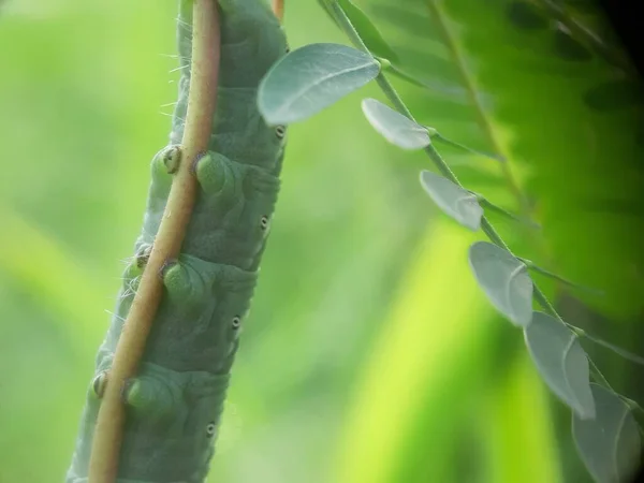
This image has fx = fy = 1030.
<question>I want the depth gap: how far behind the green leaflet at 312,81 is point 225,132? Use inches. Digits only.</question>
<answer>1.6</answer>
<question>If I'm looking through this camera, how far away is point 188,162? Use inches. Digits only.</question>
<answer>6.5</answer>
<question>Tell me the distance between the camera and point 228,11. Use inches. Digits only.</question>
<answer>6.6</answer>
<question>Find the distance between point 236,160 and the camera. Use inches. Digits only.</question>
<answer>6.9</answer>
<question>How far apart are the green leaflet at 312,81 and point 236,160 in real space, point to point? Use inches. Digits only.</question>
<answer>1.8</answer>
<question>How far from point 225,132 is point 188,162? Use inches. Digits only.</question>
<answer>0.5</answer>
